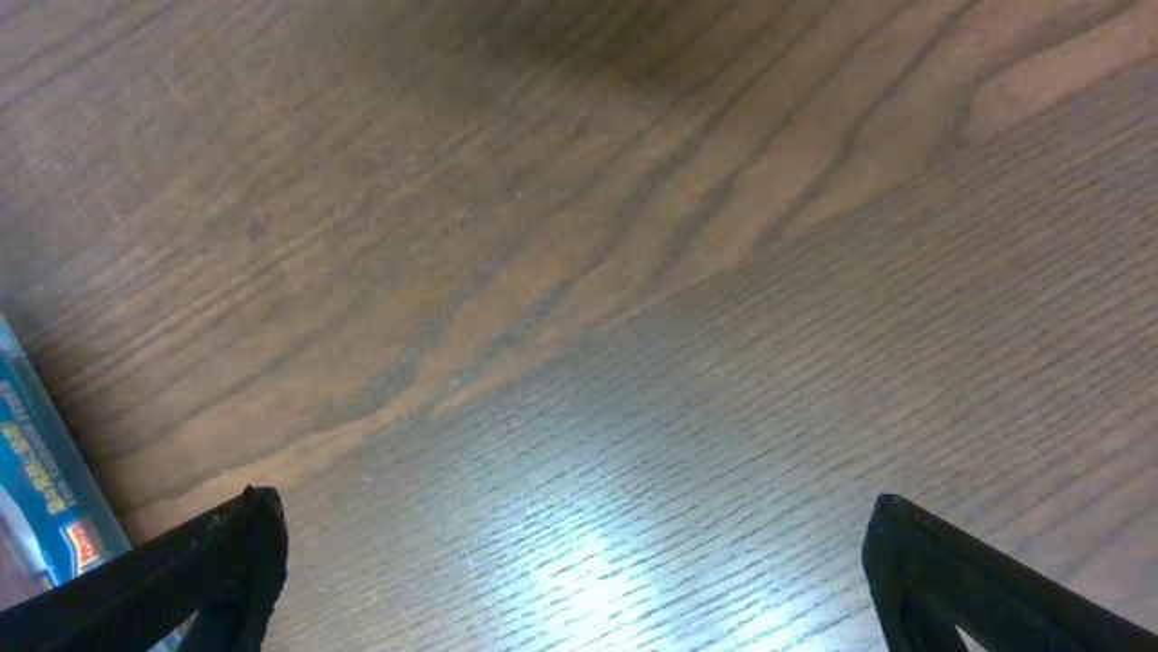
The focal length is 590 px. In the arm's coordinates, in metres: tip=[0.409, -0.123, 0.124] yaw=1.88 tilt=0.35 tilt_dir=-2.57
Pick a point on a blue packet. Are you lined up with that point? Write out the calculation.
Blue packet: pixel (62, 535)
Going straight down, the gripper lands at: (608, 383)
Error right in the picture ≈ -0.221 m
Error up in the picture ≈ -0.065 m
Picture right, in the arm's axes = (cos(yaw), sin(yaw)) = (cos(1.88), sin(1.88)) = (-0.304, 0.953)
Picture up, in the arm's axes = (-sin(yaw), cos(yaw)) = (-0.953, -0.304)
Move = error right * picture right + error up * picture up = -0.221 * (-0.304, 0.953) + (-0.065) * (-0.953, -0.304) = (0.129, -0.191) m
Goal = tip + move = (0.409, -0.123) + (0.129, -0.191) = (0.538, -0.314) m
Length of the move = sqrt(0.129^2 + (-0.191)^2) = 0.230 m
Lined up (within 0.02 m)? 0.230 >= 0.02, so no
